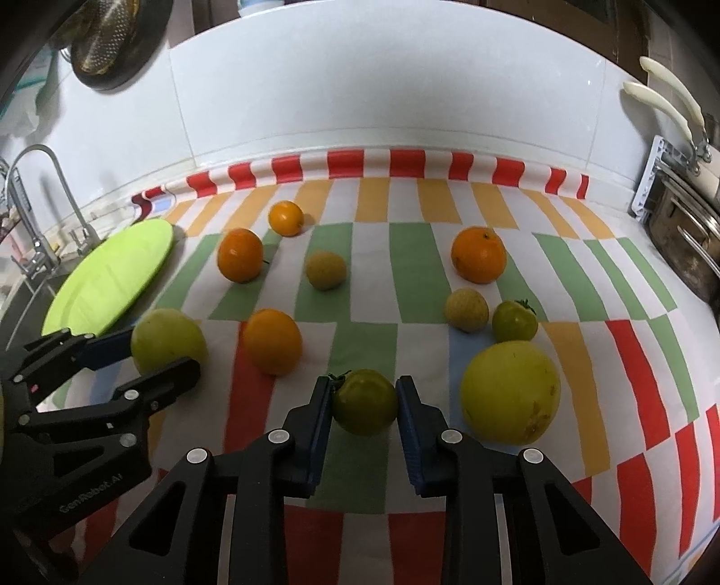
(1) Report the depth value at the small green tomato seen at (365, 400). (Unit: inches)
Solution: roughly 3.9 inches
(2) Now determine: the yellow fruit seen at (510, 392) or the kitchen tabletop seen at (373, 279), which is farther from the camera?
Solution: the kitchen tabletop
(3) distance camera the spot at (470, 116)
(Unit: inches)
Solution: roughly 10.3 inches
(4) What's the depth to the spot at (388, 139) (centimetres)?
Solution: roughly 29.1 centimetres
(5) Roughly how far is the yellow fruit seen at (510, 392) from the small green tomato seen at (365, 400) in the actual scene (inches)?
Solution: roughly 2.2 inches
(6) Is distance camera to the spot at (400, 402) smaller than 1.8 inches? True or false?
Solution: false
